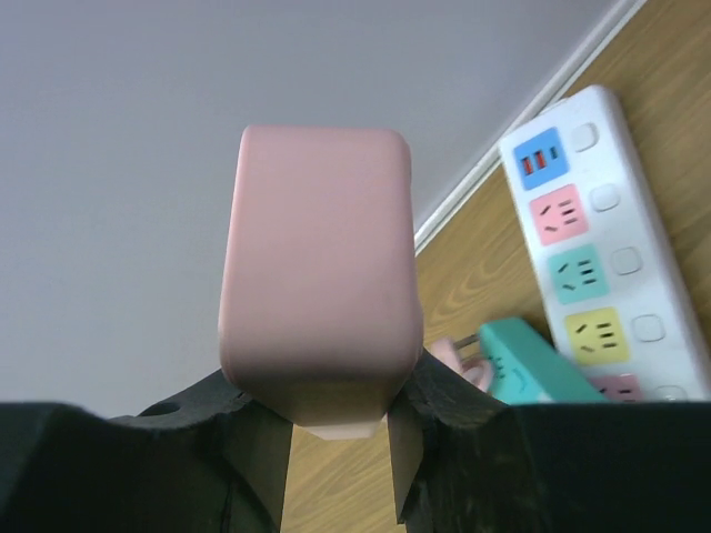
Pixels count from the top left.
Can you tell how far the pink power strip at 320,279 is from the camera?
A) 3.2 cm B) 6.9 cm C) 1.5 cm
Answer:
B
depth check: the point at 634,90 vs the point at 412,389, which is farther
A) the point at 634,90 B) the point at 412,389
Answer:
A
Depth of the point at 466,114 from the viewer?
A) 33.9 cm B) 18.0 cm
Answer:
A
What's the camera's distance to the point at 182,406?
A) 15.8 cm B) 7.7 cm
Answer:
B
